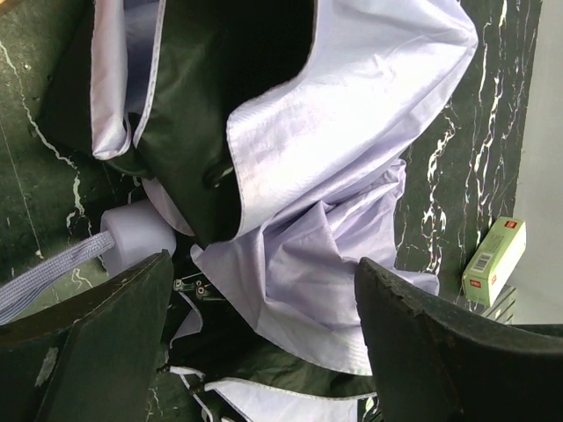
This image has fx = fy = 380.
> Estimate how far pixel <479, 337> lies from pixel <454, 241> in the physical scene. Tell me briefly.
About 0.43 m apart.
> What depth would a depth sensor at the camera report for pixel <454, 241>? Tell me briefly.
Close to 0.46 m.
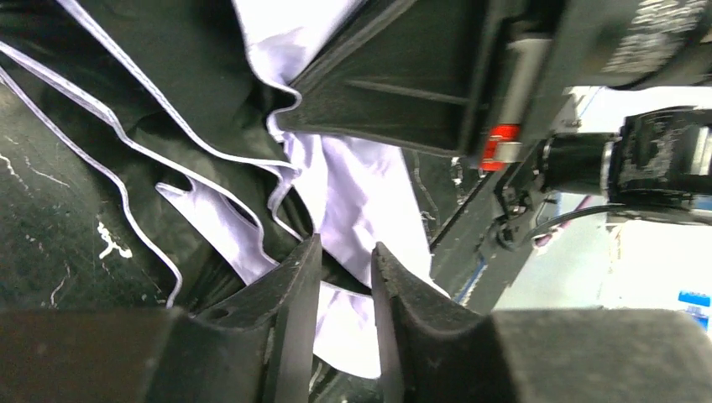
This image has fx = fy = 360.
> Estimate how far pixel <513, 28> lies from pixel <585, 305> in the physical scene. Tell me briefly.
About 0.65 m apart.
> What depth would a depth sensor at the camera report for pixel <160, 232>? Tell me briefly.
Close to 0.14 m.
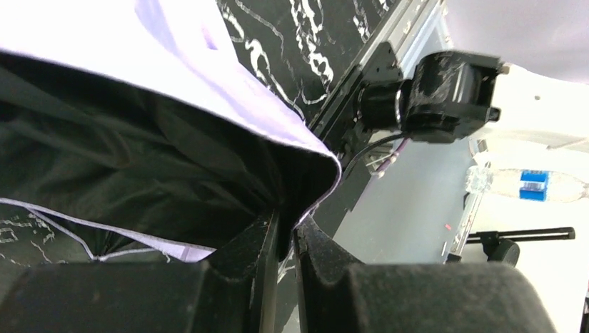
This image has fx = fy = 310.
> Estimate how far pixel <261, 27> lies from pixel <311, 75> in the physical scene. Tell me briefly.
About 0.08 m apart.
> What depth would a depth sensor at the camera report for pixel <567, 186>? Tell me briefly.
Close to 0.60 m.
